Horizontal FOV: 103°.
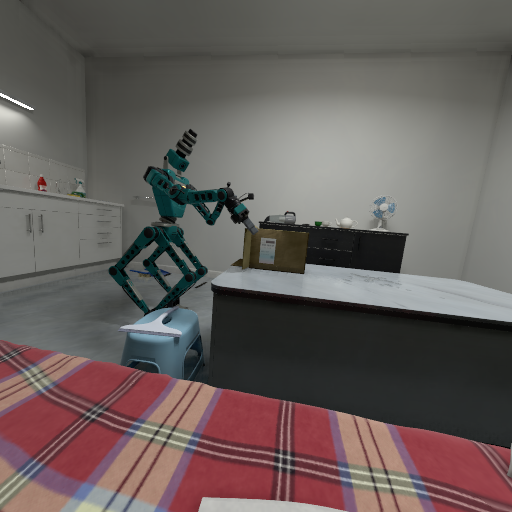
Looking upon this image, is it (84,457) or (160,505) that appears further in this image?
(84,457)

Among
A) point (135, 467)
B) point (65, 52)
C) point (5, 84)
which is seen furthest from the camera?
point (65, 52)

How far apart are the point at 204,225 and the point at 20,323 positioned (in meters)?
1.89

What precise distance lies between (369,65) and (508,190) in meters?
1.97

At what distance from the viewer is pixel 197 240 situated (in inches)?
111.60

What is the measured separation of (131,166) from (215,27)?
1.88 m

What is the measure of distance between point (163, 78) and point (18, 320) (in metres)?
3.02

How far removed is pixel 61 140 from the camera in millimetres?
2553

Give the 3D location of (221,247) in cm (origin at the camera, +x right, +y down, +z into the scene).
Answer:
(-47.5, -11.7, 280.2)

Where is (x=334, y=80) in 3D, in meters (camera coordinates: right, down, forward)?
(0.916, -2.048, 2.376)

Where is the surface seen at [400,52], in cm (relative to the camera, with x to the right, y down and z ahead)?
(160.2, -225.6, 225.7)

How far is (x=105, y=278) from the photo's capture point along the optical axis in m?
2.41

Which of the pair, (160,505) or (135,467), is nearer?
(160,505)

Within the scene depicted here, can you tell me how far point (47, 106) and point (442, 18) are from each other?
4207 mm

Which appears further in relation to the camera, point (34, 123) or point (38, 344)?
point (34, 123)

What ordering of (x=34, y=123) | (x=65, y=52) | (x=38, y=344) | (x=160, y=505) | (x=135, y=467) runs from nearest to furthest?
(x=160, y=505) < (x=135, y=467) < (x=38, y=344) < (x=34, y=123) < (x=65, y=52)

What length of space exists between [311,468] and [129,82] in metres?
3.94

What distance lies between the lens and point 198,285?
2.43 metres

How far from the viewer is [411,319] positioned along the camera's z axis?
652 mm

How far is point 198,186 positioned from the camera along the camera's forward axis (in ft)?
8.99

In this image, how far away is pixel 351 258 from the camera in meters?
2.20

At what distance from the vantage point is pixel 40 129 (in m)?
2.33

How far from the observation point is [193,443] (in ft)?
0.92
